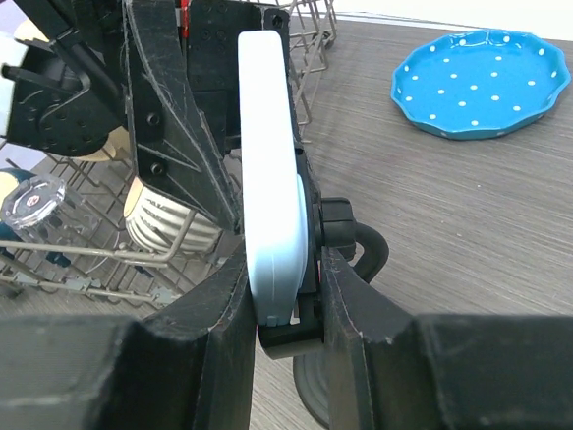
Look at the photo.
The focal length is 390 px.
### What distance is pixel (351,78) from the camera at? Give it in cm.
56.3 cm

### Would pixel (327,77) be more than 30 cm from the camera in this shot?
yes

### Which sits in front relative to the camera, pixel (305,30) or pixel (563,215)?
pixel (563,215)

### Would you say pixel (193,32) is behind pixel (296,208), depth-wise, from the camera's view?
yes

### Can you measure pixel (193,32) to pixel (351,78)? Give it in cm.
39.6 cm

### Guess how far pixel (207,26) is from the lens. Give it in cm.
21.3 cm

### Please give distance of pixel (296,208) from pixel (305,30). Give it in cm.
68.0 cm

